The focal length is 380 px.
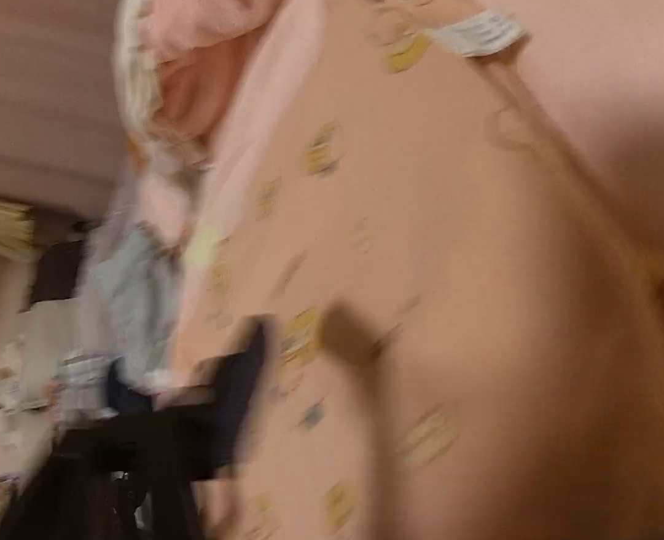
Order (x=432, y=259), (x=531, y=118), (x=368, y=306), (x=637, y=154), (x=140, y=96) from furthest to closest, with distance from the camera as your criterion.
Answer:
1. (x=140, y=96)
2. (x=368, y=306)
3. (x=432, y=259)
4. (x=531, y=118)
5. (x=637, y=154)

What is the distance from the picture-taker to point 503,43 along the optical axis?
0.317 ft

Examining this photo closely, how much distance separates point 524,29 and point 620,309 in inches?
3.49

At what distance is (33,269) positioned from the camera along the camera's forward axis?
1.230m

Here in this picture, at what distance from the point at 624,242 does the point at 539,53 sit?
0.063 m

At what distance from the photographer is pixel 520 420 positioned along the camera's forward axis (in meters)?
0.079

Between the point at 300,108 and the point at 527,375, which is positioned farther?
the point at 300,108

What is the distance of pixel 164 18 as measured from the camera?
0.804 feet

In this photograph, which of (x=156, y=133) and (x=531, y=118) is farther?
(x=156, y=133)

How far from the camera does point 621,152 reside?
0.067m

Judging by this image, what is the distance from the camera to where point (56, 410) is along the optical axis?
84.1 centimetres

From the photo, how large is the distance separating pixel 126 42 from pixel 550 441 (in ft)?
1.417

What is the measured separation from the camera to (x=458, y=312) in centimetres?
10.4

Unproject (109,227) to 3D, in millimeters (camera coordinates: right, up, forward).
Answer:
(-666, 110, 985)

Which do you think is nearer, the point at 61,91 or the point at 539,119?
the point at 539,119

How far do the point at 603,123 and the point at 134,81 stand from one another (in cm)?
36.9

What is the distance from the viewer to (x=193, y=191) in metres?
0.417

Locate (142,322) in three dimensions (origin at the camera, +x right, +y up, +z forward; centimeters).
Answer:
(-30.2, -8.9, 54.7)

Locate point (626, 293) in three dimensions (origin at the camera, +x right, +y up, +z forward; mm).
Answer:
(61, -7, 61)

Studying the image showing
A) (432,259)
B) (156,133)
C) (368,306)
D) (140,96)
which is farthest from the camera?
(156,133)

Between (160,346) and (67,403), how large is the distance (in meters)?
0.635

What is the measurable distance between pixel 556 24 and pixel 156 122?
360mm

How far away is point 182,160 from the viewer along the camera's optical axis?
38.8 cm
